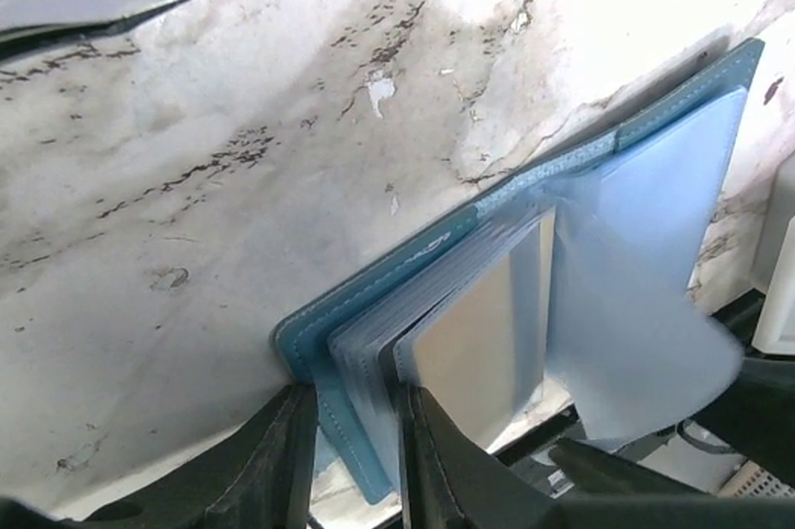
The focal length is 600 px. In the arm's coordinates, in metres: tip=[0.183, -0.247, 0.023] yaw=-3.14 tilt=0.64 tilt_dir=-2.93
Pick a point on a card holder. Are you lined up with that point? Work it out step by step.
Card holder: at (302, 335)
Where the gripper would land if lowered straight down: (355, 399)
Offset right in the picture ≈ -0.009 m
Offset up in the picture ≈ 0.021 m
Picture right, in the arm's axes = (cos(yaw), sin(yaw)) = (cos(-3.14), sin(-3.14)) = (-1.000, -0.002)
Picture up, in the arm's axes = (-sin(yaw), cos(yaw)) = (0.002, -1.000)
Move = offset right · picture right + offset up · picture up = -0.009 · (-1.000, -0.002) + 0.021 · (0.002, -1.000) = (0.009, -0.021) m
New position = tip + move = (0.183, -0.247) + (0.009, -0.021) = (0.192, -0.268) m
Length of the move = √(0.009² + (-0.021)²) = 0.023 m
Lined up (within 0.02 m)? 0.023 ≥ 0.02, so no
